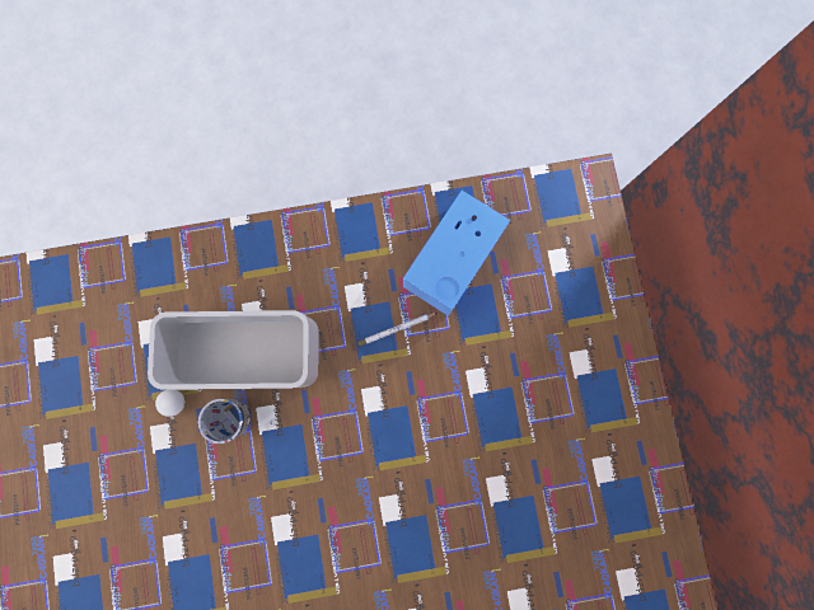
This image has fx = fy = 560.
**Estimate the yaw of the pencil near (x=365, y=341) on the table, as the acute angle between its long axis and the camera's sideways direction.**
22°

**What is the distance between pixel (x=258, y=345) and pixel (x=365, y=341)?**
6.4 inches

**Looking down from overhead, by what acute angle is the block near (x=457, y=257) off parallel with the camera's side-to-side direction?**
57°

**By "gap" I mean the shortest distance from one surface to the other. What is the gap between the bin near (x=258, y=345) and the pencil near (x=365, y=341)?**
2.4 inches

